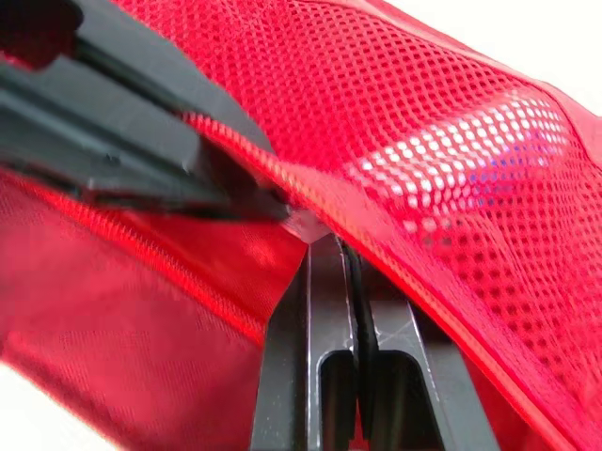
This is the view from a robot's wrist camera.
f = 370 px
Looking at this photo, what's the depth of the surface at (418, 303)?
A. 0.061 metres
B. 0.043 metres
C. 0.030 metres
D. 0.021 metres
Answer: A
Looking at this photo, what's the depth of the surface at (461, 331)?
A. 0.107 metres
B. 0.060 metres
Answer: B
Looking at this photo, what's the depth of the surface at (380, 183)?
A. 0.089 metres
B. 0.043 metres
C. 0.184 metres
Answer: A
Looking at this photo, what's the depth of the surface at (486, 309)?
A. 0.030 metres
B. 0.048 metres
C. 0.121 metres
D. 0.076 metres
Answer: D
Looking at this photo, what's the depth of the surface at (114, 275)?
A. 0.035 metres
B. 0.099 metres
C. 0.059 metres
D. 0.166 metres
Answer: B
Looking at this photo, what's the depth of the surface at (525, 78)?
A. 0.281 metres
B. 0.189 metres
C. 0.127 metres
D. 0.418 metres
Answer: C
